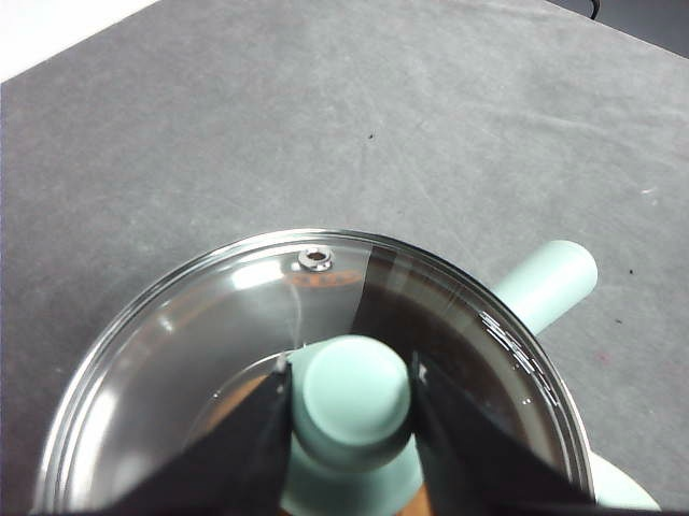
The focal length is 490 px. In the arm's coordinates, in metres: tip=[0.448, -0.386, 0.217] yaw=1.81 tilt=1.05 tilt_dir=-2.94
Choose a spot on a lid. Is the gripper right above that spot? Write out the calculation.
Lid: pixel (178, 359)
Going straight down, the gripper lands at: (356, 375)
Error right in the picture ≈ -0.060 m
Error up in the picture ≈ 0.028 m
Picture right, in the arm's axes = (cos(yaw), sin(yaw)) = (cos(1.81), sin(1.81)) = (-0.237, 0.972)
Picture up, in the arm's axes = (-sin(yaw), cos(yaw)) = (-0.972, -0.237)
Move = error right × picture right + error up × picture up = -0.060 × (-0.237, 0.972) + 0.028 × (-0.972, -0.237) = (-0.013, -0.065) m
New position = tip + move = (0.448, -0.386) + (-0.013, -0.065) = (0.435, -0.451) m
Distance to move = √((-0.013)² + (-0.065)²) = 0.066 m
Lined up (within 0.02 m)? 0.066 ≥ 0.02, so no
